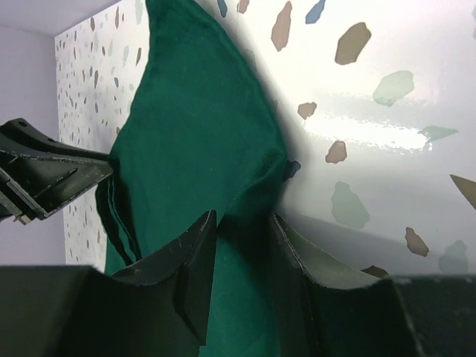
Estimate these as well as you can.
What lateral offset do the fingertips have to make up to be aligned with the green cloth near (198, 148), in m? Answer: About 0.028m to the left.
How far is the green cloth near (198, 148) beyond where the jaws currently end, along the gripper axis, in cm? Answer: Estimated 6.0cm.
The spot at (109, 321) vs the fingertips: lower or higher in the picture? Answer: In the picture, the spot at (109, 321) appears lower than the fingertips.
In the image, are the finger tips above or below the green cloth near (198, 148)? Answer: The finger tips appear below the green cloth near (198, 148) in the image.
